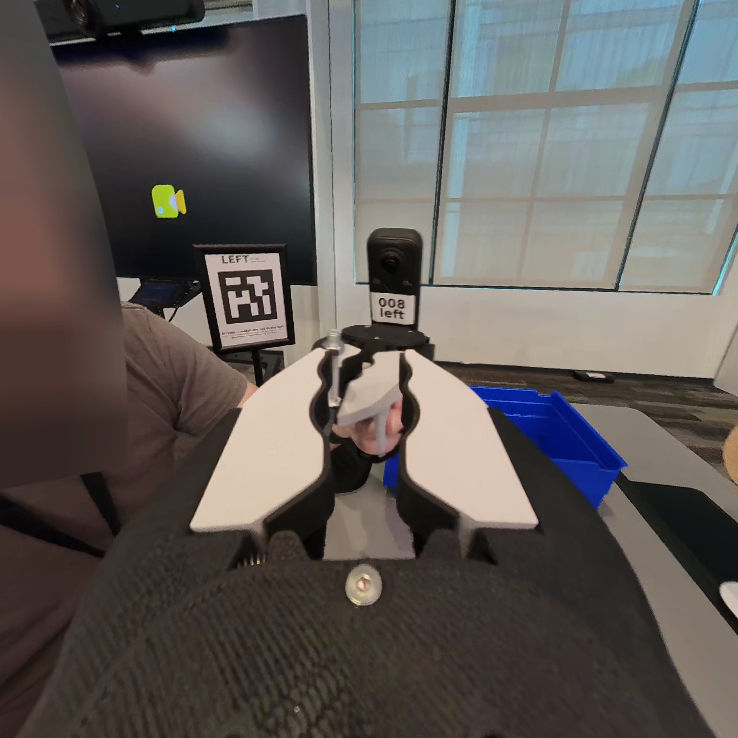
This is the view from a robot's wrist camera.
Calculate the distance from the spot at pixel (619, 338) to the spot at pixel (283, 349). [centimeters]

296.5 centimeters

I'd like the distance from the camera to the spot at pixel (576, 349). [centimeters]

277.8 centimeters

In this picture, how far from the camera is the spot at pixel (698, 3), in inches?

78.7 inches

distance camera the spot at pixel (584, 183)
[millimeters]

2427 millimeters

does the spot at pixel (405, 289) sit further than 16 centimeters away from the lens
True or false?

True

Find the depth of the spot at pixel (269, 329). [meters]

0.985 meters

